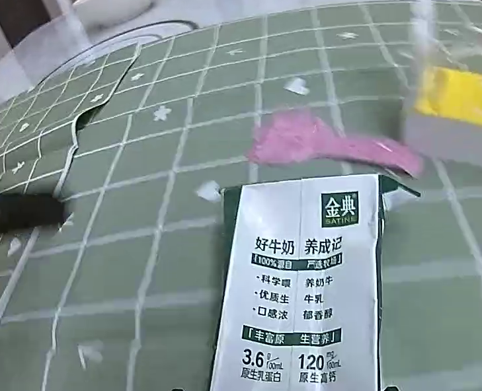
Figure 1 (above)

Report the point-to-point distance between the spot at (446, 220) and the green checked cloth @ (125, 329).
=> roughly 15.5 cm
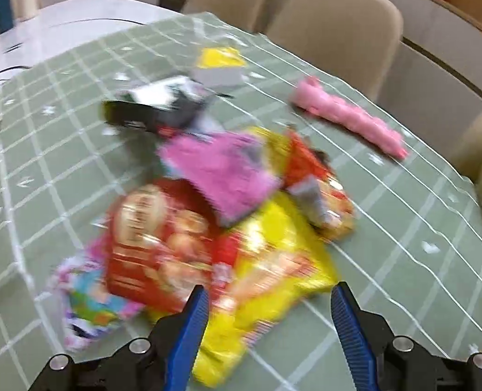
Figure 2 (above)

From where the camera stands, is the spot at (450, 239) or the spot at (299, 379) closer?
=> the spot at (299, 379)
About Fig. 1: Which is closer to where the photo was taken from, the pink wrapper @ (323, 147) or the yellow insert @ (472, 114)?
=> the yellow insert
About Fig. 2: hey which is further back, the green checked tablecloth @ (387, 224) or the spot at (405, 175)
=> the spot at (405, 175)
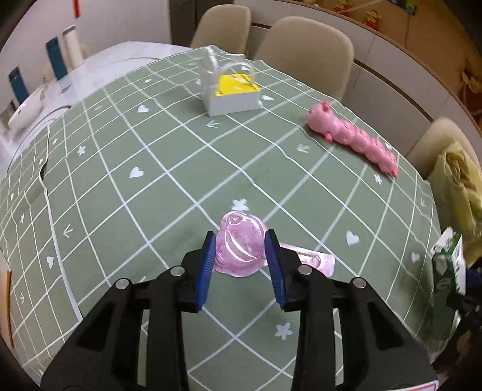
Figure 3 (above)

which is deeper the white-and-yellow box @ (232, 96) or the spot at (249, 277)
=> the white-and-yellow box @ (232, 96)
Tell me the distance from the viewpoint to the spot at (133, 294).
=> roughly 6.4 cm
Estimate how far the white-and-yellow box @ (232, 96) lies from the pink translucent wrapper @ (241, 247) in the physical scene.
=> roughly 16.3 cm
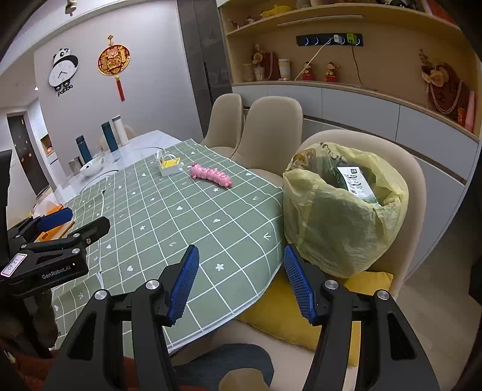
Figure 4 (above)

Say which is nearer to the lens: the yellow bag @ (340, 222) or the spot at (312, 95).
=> the yellow bag @ (340, 222)
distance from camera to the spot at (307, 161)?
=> roughly 34.3 cm
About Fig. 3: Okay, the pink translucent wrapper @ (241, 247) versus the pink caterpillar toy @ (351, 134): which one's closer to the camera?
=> the pink translucent wrapper
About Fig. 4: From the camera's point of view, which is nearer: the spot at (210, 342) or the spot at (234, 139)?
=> the spot at (210, 342)
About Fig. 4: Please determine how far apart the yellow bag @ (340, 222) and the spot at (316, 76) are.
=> roughly 119.1 cm
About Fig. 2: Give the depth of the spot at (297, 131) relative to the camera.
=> roughly 28.6 cm
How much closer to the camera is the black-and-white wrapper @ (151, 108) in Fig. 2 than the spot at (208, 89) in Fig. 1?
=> 11.8 cm
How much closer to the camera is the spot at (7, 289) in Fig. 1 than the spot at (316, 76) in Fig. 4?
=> 75.1 cm
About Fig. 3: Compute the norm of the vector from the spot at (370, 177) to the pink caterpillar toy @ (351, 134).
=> roughly 5.6 cm
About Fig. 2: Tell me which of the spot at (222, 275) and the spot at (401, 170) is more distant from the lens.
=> the spot at (401, 170)
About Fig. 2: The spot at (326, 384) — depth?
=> roughly 14.1 cm
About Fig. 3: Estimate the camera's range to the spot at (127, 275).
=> roughly 11.3 cm
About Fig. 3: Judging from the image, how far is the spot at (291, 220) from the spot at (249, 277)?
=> roughly 5.8 cm
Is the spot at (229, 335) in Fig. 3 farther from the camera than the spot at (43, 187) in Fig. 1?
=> no
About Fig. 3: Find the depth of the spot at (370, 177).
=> roughly 18.2 cm
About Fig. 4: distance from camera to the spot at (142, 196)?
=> roughly 48.1 cm
